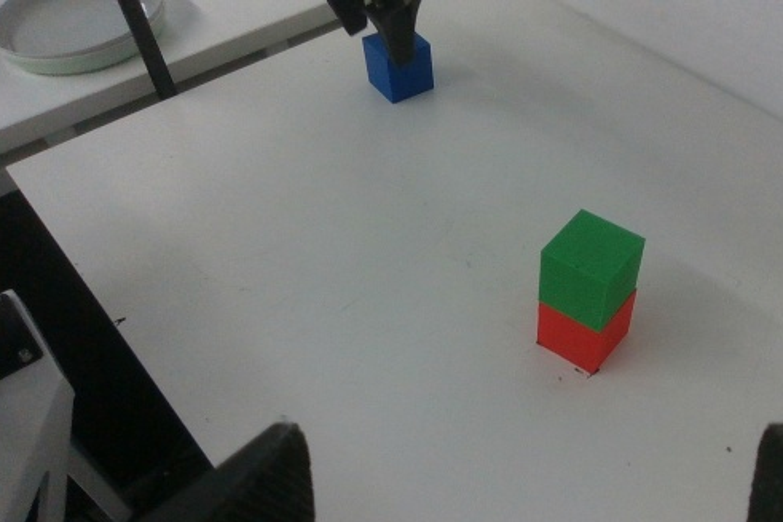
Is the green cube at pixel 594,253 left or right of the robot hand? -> The green cube at pixel 594,253? right.
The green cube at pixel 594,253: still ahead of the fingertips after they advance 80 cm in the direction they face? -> No.
